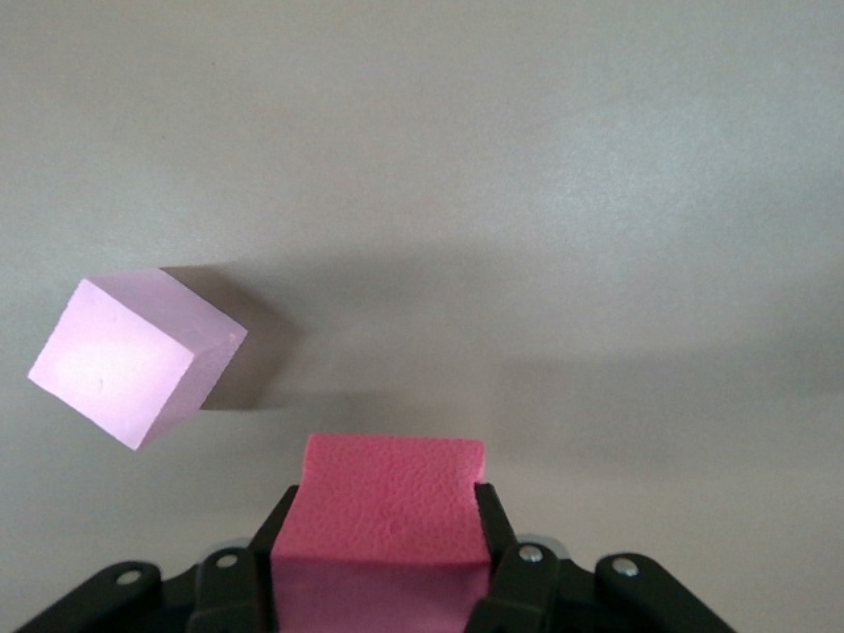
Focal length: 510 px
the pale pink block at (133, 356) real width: 85 mm
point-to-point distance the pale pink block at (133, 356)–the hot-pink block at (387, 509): 162 mm
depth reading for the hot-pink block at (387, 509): 134 mm
